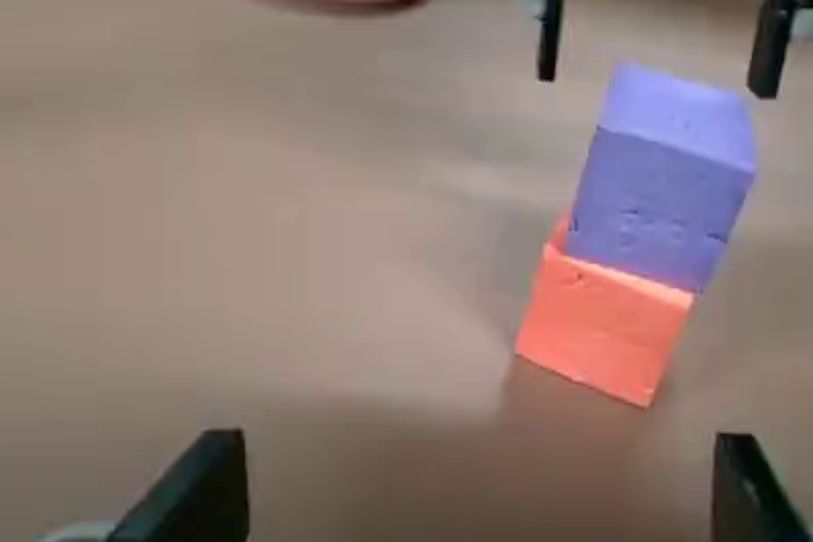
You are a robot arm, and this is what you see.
Question: Is the fingertip distance to the orange block at column 601, row 326 shorter than 30 centimeters? Yes or no?
Answer: yes

Question: Depth reading at the purple block at column 671, row 162?
Answer: 28.6 centimeters

Question: What's the lateral misalignment of the purple block at column 671, row 162 relative to the jaws?
Answer: 5.8 centimeters to the right

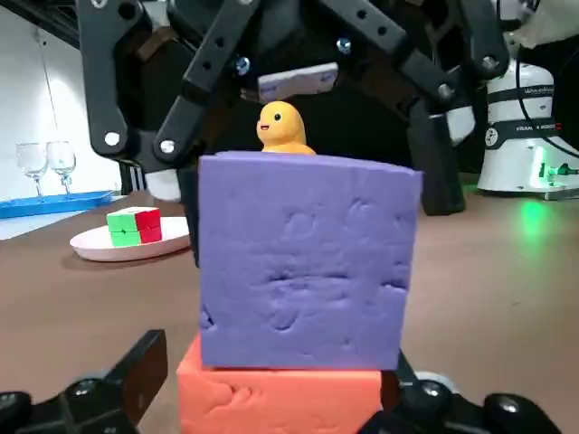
Question: Is the fingertip distance to the purple block at column 306, row 235 shorter than 10 centimeters? Yes or no?
Answer: yes

Question: Depth reading at the small coloured cube at column 133, row 226?
Answer: 46.2 centimeters

Question: What's the lateral misalignment of the small coloured cube at column 133, row 226 relative to the jaws?
Answer: 20.5 centimeters to the left

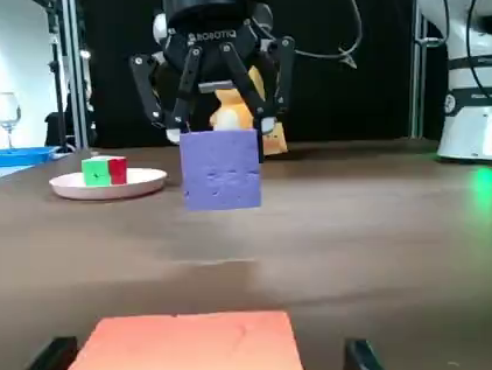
Question: Is the fingertip distance to the purple block shorter than 30 centimeters? Yes or no?
Answer: yes

